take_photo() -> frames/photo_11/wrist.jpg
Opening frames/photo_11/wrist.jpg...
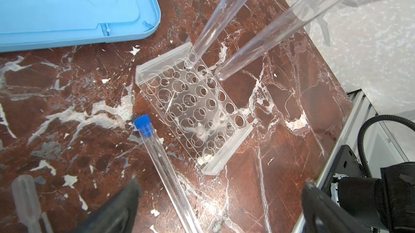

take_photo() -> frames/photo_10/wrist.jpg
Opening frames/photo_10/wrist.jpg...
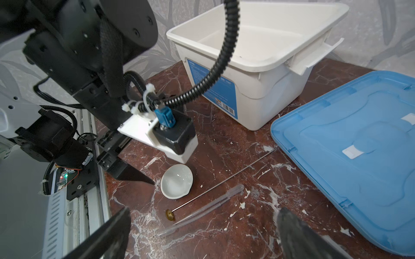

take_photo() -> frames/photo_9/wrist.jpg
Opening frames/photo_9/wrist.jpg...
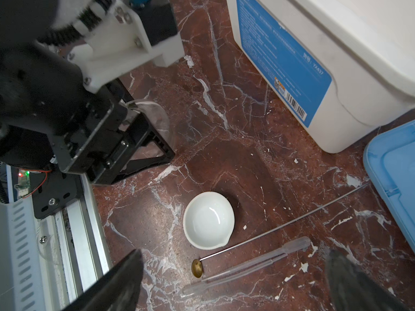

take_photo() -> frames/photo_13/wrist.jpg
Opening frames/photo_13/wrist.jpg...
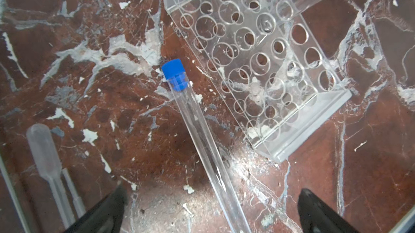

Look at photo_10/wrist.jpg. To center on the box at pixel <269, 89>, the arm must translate right.
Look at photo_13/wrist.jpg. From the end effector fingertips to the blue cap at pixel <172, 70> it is 8 cm.
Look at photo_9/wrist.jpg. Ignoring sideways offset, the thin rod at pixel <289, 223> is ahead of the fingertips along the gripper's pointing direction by 11 cm.
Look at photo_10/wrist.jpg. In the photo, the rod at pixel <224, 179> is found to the right of the gripper.
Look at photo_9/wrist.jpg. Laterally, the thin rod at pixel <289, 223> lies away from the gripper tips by 8 cm right.
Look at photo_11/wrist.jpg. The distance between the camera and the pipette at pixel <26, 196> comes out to 13 cm.
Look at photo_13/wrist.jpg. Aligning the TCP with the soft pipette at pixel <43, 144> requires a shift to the left.
